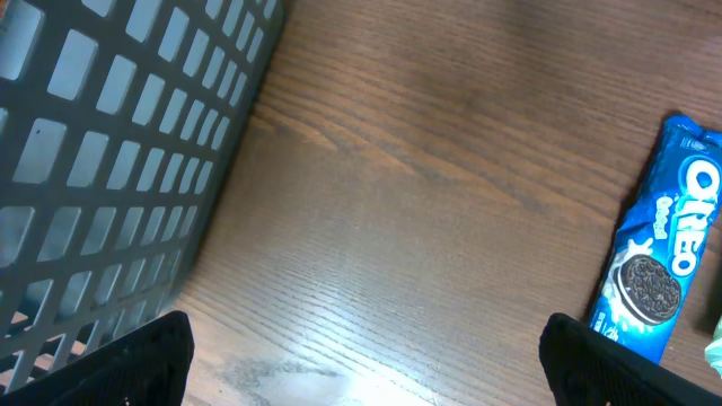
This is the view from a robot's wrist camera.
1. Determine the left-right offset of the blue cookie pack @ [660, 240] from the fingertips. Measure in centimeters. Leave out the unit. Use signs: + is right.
+21.2
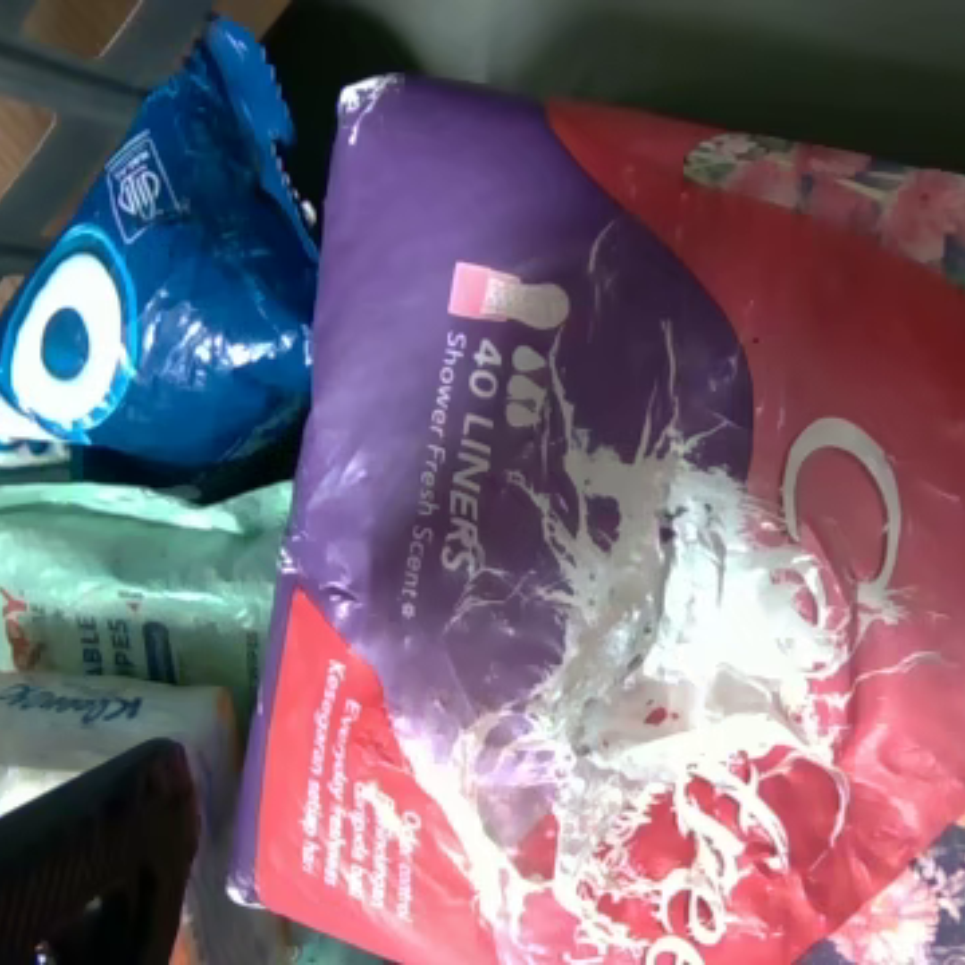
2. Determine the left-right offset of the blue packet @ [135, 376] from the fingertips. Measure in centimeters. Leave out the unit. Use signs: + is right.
-7.5
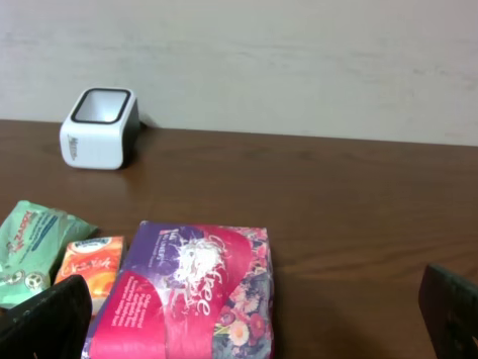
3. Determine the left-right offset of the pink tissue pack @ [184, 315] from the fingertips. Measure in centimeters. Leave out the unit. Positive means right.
-4.2
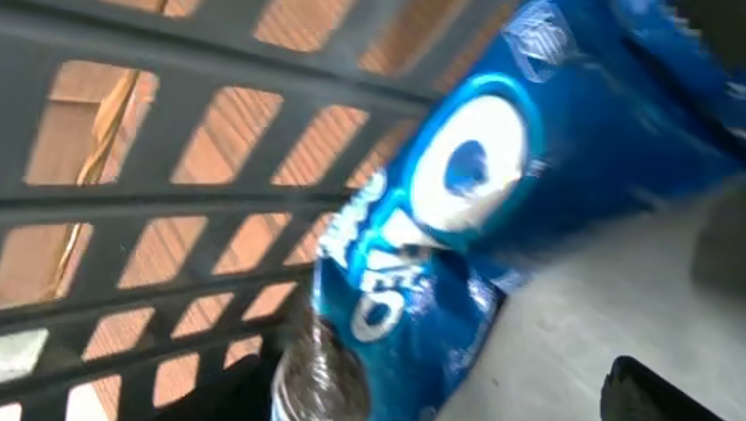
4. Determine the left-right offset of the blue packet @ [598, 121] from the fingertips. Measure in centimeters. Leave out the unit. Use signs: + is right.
+2.9
